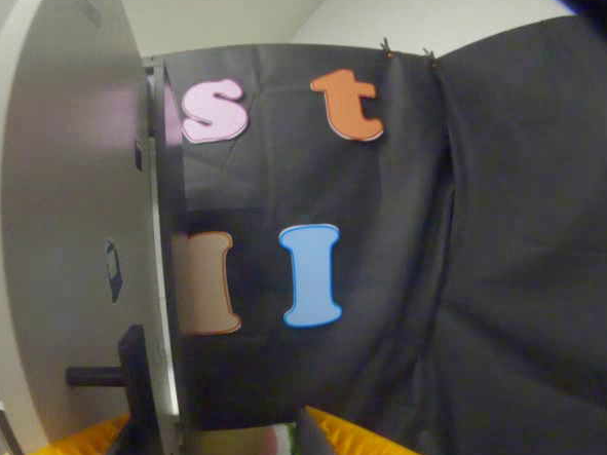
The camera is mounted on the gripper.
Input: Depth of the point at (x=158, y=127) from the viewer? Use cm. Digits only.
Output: 39.4
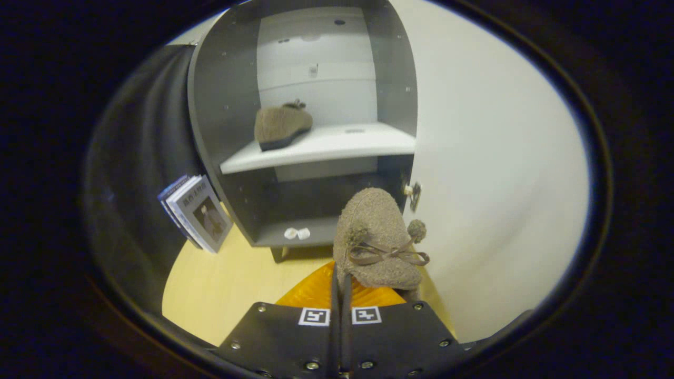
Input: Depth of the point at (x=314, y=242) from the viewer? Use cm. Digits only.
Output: 33.5
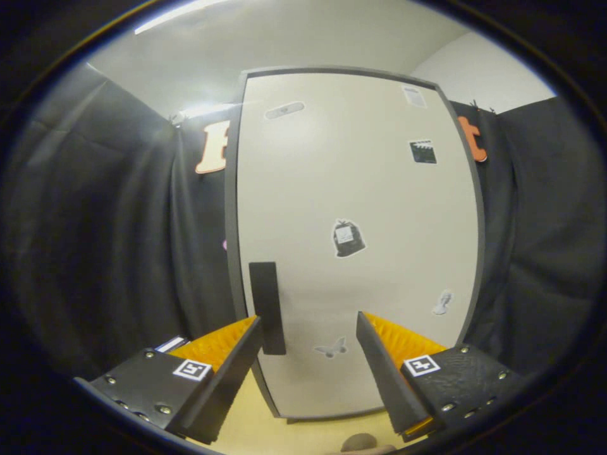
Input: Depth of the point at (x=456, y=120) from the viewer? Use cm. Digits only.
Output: 21.9
